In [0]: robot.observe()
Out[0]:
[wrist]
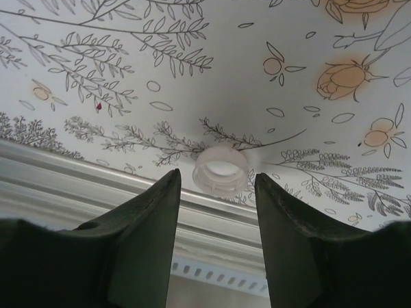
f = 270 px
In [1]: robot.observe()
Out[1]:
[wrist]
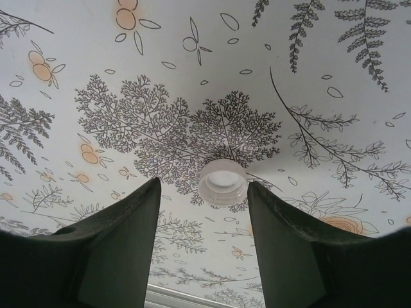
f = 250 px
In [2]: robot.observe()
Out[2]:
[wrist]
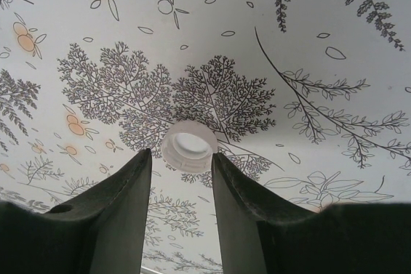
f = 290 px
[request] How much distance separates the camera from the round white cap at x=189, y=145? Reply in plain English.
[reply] About 16.5 cm from the camera.
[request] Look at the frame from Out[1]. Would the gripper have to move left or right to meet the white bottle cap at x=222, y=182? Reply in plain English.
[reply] Right, judging by the image.
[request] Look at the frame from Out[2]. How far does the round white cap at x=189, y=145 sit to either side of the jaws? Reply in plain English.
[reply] It comes to 0.5 cm right.
